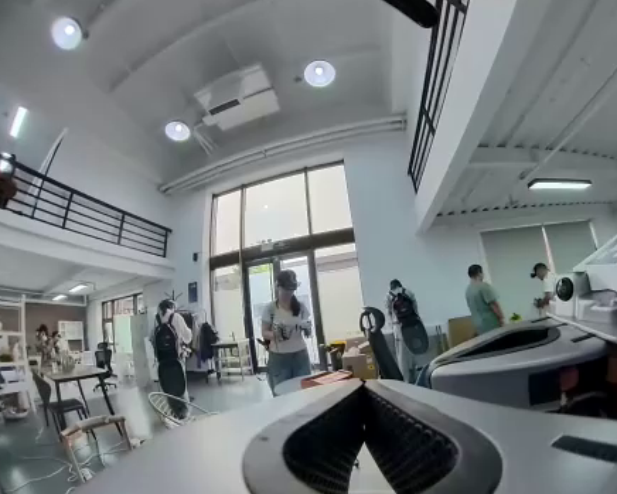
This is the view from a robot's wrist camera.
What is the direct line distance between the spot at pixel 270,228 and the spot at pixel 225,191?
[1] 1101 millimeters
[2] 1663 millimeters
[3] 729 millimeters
2

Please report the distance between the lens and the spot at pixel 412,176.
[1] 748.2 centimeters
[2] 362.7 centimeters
2

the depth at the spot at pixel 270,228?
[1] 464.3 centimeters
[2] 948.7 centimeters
1

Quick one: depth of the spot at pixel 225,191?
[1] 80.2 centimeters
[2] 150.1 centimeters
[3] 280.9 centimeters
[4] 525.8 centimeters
4

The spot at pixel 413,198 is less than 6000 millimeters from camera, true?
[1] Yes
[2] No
1

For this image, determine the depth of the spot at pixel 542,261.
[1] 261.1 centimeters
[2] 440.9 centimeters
1

